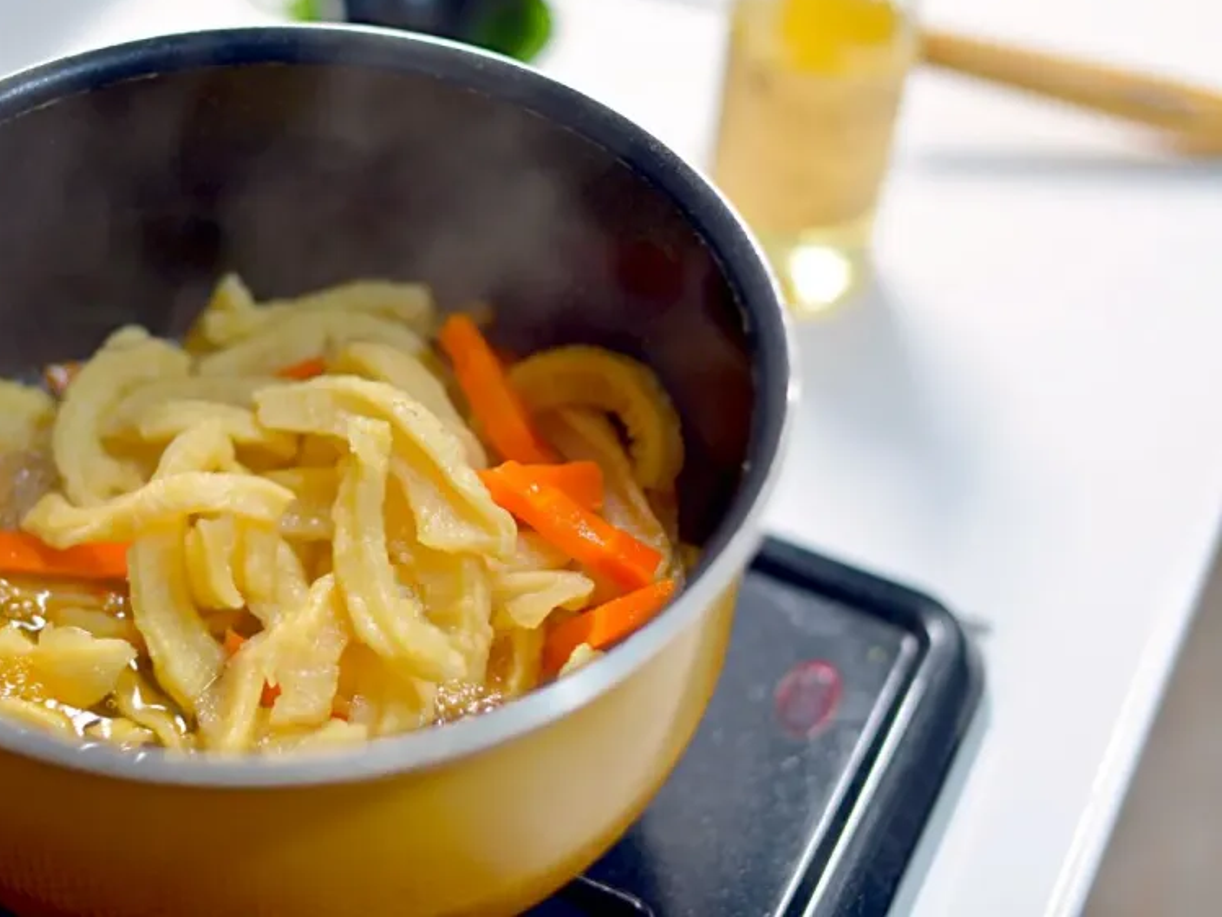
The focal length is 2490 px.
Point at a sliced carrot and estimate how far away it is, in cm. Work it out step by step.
Position in the image: (573, 527)
Opposite edges: (482, 472), (655, 578)
Span in pixels = sqrt((655 - 482)^2 + (578 - 472)^2) = 203 px
Physical span: about 4.2 cm
Distance from the camera = focal length * physical span / span in pixels = 2490 * 4.2 / 203 = 51.5 cm
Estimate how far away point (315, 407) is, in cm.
52.5
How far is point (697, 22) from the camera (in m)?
0.74
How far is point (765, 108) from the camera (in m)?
0.63
